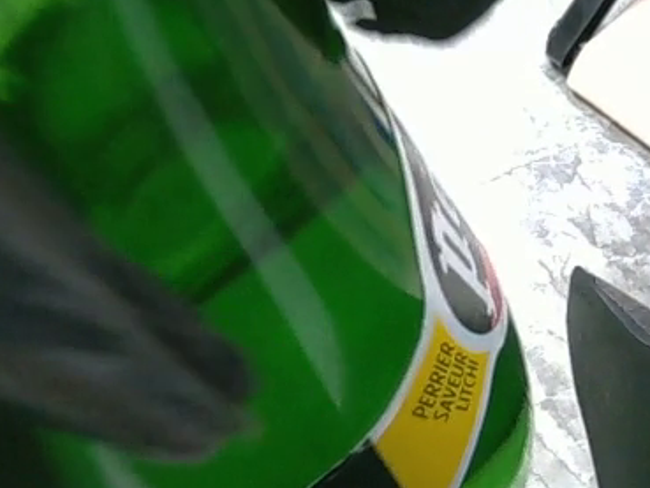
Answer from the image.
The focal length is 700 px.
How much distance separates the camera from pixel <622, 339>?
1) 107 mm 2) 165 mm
1
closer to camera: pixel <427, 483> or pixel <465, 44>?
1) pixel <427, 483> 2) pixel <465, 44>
1
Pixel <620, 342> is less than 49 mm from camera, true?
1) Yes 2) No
2
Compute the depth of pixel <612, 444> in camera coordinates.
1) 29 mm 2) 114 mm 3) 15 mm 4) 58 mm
2
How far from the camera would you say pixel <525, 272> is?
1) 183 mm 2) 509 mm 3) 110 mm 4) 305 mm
4
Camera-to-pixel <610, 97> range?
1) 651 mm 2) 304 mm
2
